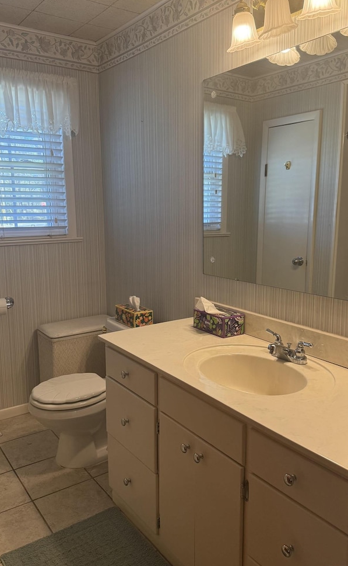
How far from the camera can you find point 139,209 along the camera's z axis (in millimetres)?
2783

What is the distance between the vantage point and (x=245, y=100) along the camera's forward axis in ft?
6.39

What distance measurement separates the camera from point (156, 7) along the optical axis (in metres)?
2.41

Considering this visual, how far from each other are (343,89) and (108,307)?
223 cm

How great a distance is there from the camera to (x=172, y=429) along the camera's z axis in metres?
1.64

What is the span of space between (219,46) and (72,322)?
1932 millimetres

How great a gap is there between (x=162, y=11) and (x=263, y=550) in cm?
246

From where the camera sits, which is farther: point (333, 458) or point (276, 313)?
point (276, 313)

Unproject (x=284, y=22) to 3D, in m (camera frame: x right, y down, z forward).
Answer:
(0.41, -0.95, 1.65)

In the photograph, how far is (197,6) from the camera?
7.05 feet

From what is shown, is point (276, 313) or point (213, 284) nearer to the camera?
point (276, 313)

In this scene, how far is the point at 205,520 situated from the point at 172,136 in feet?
5.99

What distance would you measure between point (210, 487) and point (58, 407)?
1.07m

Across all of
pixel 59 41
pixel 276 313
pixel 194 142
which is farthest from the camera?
pixel 59 41

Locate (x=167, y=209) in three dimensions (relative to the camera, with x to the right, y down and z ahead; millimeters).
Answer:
(-36, -408, 2539)

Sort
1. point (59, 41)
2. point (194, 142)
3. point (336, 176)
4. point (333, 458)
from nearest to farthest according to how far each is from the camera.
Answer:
point (333, 458) < point (336, 176) < point (194, 142) < point (59, 41)

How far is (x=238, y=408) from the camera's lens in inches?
51.8

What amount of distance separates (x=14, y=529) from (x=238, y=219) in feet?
5.54

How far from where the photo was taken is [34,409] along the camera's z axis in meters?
2.34

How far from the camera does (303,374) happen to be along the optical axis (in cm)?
158

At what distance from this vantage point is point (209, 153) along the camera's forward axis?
2175mm

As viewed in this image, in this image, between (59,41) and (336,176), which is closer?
(336,176)

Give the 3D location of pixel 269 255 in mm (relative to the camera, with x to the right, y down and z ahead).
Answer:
(401, -115, 1905)
